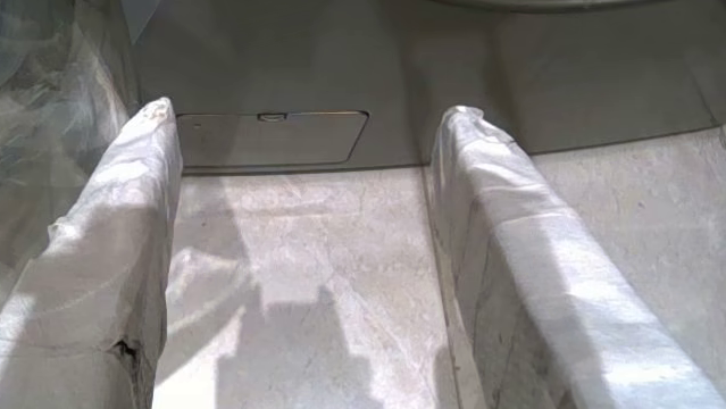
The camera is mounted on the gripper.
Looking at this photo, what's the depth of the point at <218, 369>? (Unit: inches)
That's 26.5 in.
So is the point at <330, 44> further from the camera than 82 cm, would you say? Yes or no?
no
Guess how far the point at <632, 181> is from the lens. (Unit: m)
Depth: 0.826 m.
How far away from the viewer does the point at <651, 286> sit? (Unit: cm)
Its depth is about 78.8 cm.
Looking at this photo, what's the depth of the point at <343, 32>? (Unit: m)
About 0.446 m.
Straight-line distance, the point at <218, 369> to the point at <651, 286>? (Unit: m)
That's roughly 0.435 m.
